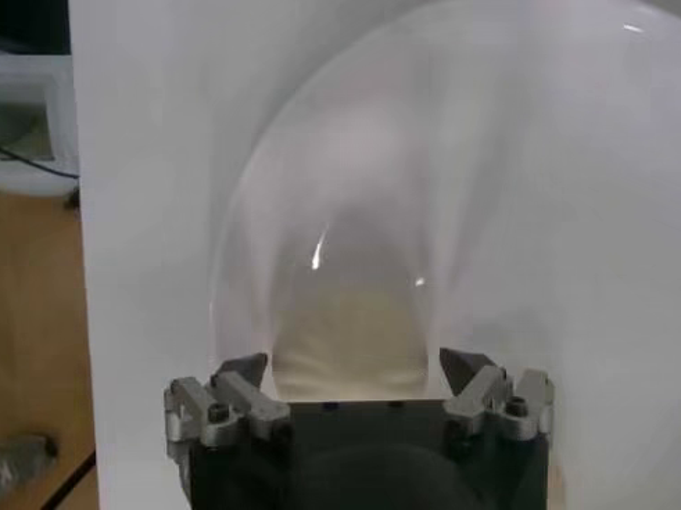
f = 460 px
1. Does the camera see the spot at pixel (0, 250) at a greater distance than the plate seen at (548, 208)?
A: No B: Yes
B
